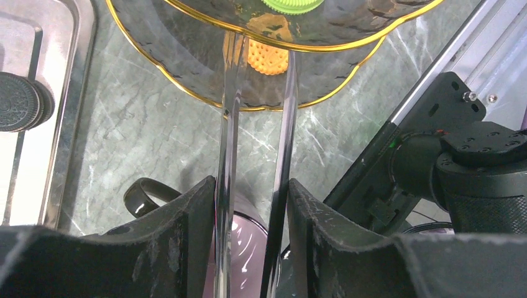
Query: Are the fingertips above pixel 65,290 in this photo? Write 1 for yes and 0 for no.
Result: 1.
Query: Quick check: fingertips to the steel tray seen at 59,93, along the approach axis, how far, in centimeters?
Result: Approx. 9.6 centimeters.
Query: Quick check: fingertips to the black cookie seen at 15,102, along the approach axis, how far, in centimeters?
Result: Approx. 7.7 centimeters.
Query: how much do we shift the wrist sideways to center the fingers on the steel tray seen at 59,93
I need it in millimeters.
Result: Left 166 millimeters.
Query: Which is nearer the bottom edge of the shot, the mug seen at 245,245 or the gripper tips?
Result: The mug seen at 245,245.
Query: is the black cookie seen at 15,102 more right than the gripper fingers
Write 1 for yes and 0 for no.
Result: 0
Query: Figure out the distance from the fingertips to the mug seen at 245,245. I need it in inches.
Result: Approx. 2.2 inches.
